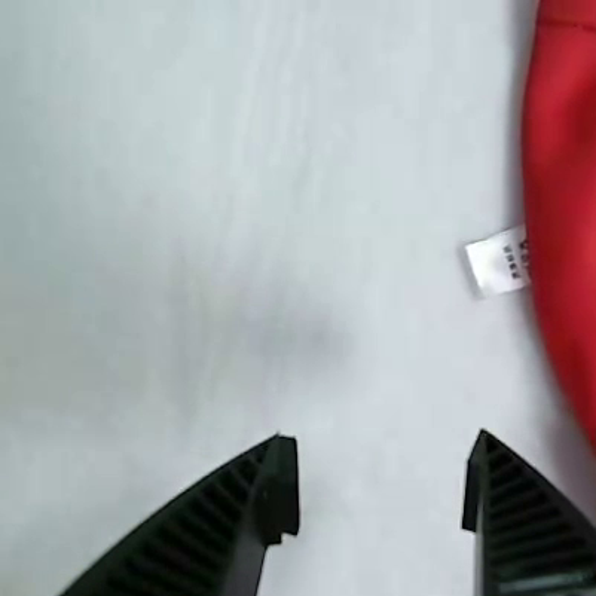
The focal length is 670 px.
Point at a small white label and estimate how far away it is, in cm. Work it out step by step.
Location: (497, 263)
Edge pixels: (467, 274), (528, 254)
Size in pixels = √((528 − 467)² + (274 − 254)²) = 64 px
True size ≈ 1.7 cm
Distance = focal length × true size / size in pixels = 670 × 1.7 / 64 = 17.8 cm
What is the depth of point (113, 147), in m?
0.180
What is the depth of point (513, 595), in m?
0.088
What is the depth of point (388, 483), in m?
0.175
